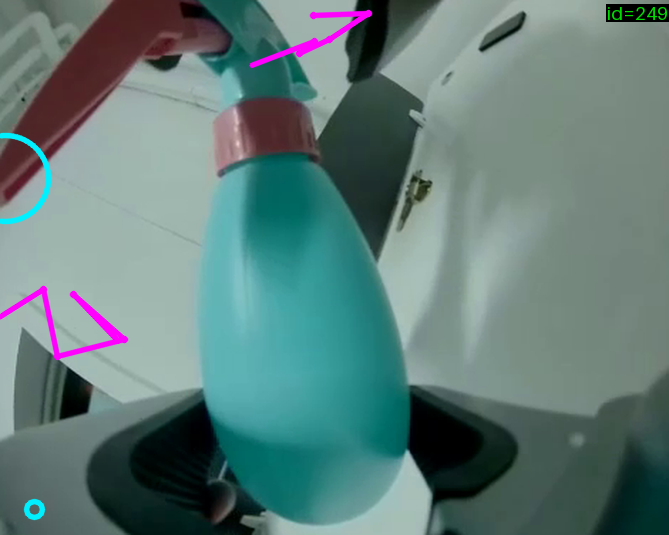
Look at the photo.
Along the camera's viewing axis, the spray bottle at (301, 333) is 44 millimetres out.
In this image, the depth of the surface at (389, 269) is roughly 436 millimetres.
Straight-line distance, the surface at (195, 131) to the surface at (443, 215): 852 millimetres.
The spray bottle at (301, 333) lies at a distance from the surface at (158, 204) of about 779 millimetres.
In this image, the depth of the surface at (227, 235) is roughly 48 millimetres.
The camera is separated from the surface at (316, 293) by 47 millimetres.
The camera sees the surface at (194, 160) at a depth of 611 millimetres.
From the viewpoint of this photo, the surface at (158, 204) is 545 millimetres away.
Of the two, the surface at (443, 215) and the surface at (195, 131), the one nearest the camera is the surface at (443, 215).
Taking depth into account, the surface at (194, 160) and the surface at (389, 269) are 724 millimetres apart.
